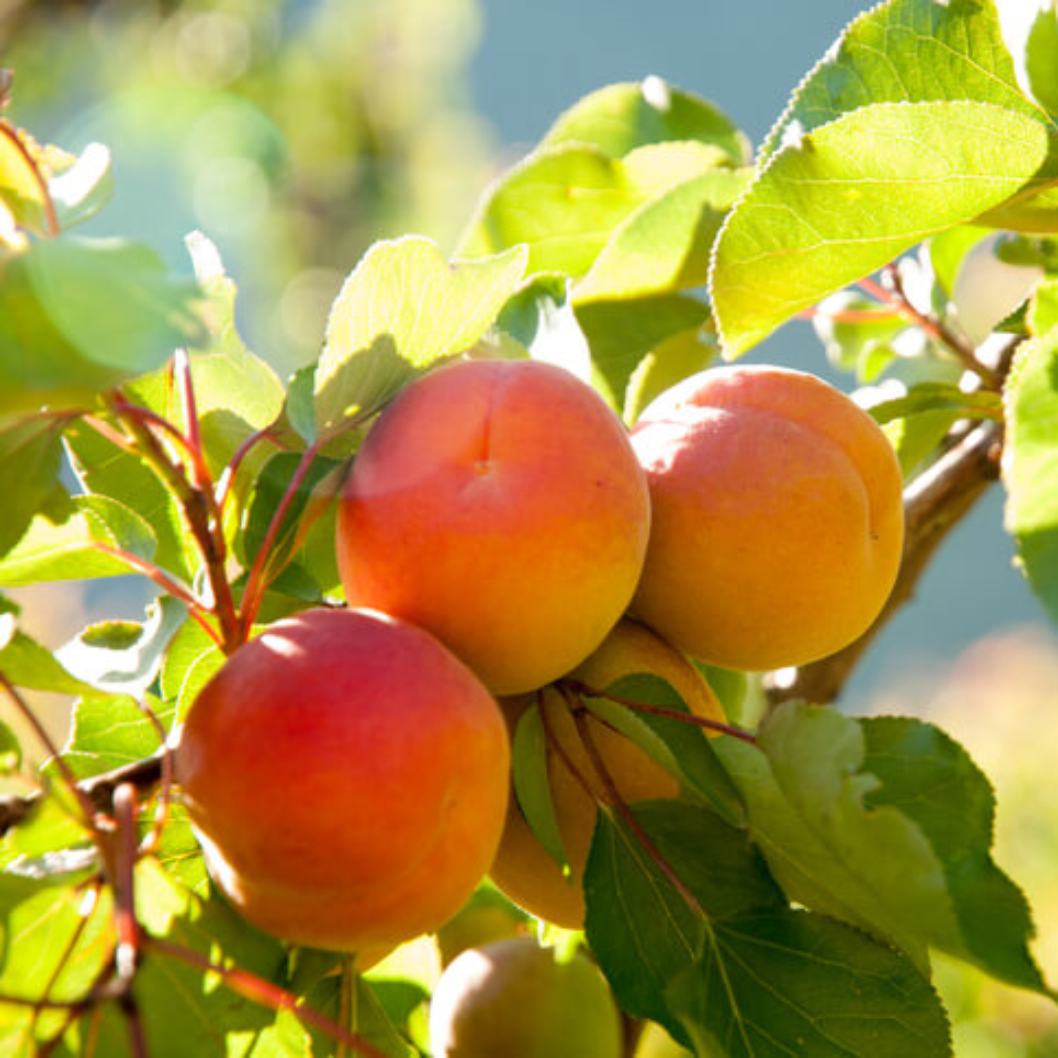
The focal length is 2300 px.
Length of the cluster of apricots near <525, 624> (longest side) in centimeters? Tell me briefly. Somewhere around 11.8 cm.
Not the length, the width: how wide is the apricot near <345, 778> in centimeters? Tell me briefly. About 4.8 cm across.
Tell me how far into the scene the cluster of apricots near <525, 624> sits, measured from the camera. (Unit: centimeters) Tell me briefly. About 34.2 cm from the camera.
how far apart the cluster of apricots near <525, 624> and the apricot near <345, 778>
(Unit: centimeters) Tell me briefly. Roughly 3.9 cm.
